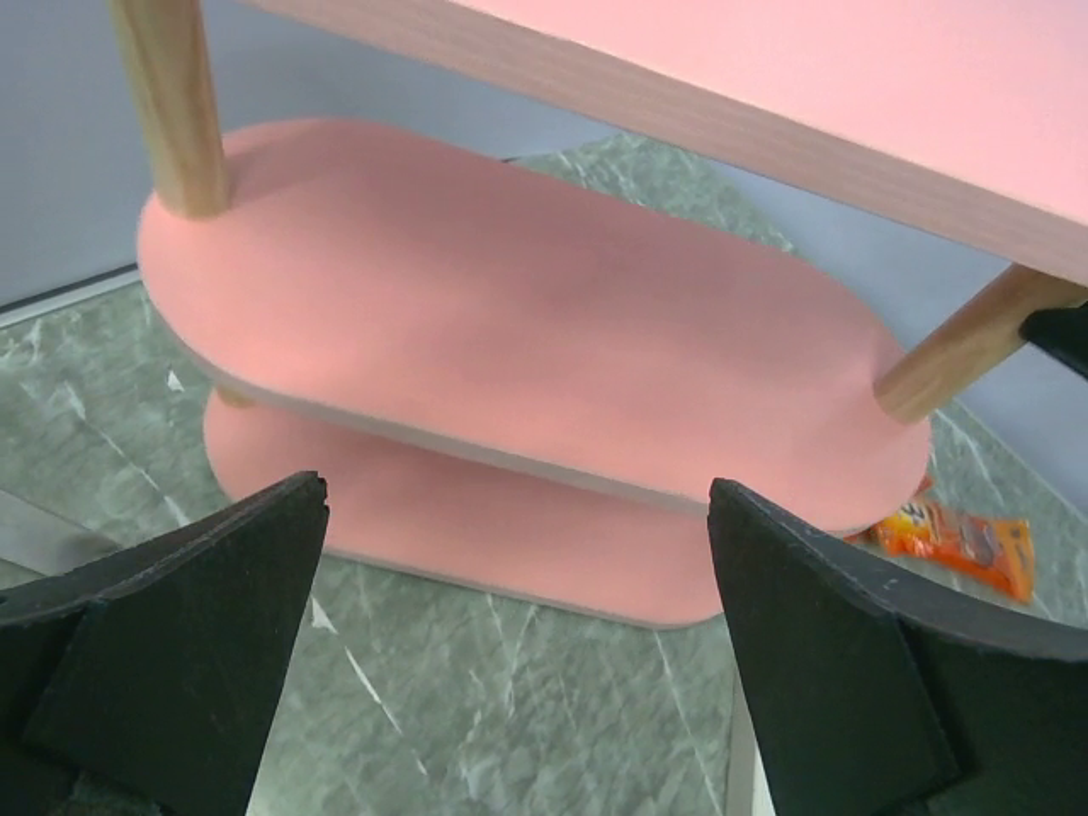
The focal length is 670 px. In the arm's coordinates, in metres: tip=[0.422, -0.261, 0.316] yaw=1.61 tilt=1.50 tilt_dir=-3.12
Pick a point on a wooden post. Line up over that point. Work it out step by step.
Wooden post: at (976, 339)
Going straight down, the gripper lands at: (405, 727)
Error right in the image ≈ 0.211 m
Error up in the image ≈ 0.124 m
Image right, in the arm's axes = (cos(yaw), sin(yaw)) = (cos(1.61), sin(1.61)) = (-0.039, 0.999)
Image up, in the arm's axes = (-sin(yaw), cos(yaw)) = (-0.999, -0.039)
Move = error right × image right + error up × image up = 0.211 × (-0.039, 0.999) + 0.124 × (-0.999, -0.039) = (-0.132, 0.206) m
New position = tip + move = (0.422, -0.261) + (-0.132, 0.206) = (0.290, -0.055) m
Distance to move = √((-0.132)² + 0.206²) = 0.245 m
Lined up to begin with (within 0.02 m)? 0.245 ≥ 0.02, so no
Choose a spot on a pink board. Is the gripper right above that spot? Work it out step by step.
Pink board: at (395, 284)
Going straight down, the gripper lands at: (405, 727)
Error right in the image ≈ -0.040 m
Error up in the image ≈ 0.150 m
Image right, in the arm's axes = (cos(yaw), sin(yaw)) = (cos(1.61), sin(1.61)) = (-0.039, 0.999)
Image up, in the arm's axes = (-sin(yaw), cos(yaw)) = (-0.999, -0.039)
Move = error right × image right + error up × image up = -0.040 × (-0.039, 0.999) + 0.150 × (-0.999, -0.039) = (-0.148, -0.046) m
New position = tip + move = (0.422, -0.261) + (-0.148, -0.046) = (0.274, -0.307) m
Distance to move = √((-0.148)² + (-0.046)²) = 0.155 m
Lined up (within 0.02 m)? 0.155 ≥ 0.02, so no
